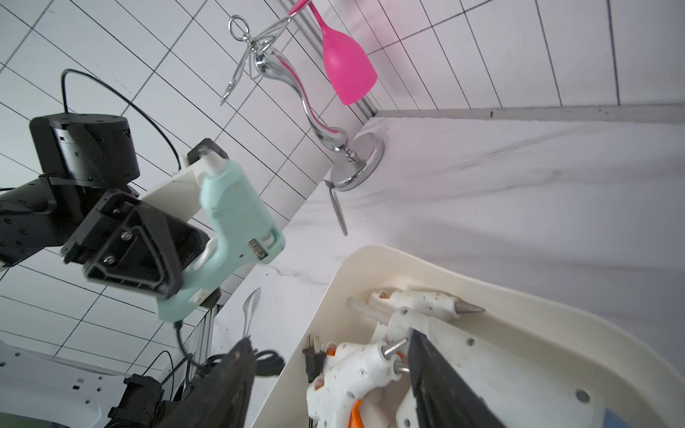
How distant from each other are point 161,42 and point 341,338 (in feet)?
2.172

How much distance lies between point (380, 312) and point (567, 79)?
34.7cm

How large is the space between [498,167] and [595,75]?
127 mm

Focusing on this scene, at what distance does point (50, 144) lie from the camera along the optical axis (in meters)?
0.182

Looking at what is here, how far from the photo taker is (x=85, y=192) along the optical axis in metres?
0.200

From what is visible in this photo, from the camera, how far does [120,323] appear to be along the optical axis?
0.670 m

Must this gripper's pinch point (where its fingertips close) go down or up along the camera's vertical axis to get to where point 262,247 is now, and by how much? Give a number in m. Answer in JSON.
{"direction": "up", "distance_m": 0.027}

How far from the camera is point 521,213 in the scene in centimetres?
26.6

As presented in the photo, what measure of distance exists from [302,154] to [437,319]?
1.915 feet

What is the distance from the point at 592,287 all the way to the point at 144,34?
0.798 metres

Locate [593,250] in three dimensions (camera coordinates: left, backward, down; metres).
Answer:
(-0.223, -0.206, 0.029)

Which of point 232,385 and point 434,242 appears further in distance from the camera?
point 434,242

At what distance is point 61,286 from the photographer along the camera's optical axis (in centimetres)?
58.9

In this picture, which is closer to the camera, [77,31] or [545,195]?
[545,195]

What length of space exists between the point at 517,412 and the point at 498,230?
0.563ft

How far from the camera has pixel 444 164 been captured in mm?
394

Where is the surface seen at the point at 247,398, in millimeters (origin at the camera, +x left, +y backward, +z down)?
(32, -88, 63)

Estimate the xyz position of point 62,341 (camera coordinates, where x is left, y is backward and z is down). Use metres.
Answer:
(0.715, -0.629, 0.313)

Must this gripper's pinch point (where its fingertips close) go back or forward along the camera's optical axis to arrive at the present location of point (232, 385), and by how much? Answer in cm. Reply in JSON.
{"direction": "back", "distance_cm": 2.0}

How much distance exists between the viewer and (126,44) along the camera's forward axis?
0.500 m

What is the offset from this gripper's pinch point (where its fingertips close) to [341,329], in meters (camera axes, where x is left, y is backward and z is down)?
(-0.008, -0.204, 0.084)

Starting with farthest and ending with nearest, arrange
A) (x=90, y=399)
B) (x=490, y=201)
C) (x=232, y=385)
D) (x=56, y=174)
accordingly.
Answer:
(x=90, y=399), (x=490, y=201), (x=56, y=174), (x=232, y=385)

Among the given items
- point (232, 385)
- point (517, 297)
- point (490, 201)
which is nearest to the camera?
point (232, 385)

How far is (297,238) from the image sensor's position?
624 millimetres

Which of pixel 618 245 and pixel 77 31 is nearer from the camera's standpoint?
pixel 618 245

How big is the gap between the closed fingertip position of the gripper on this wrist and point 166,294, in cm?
13.4

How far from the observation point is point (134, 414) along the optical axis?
408mm
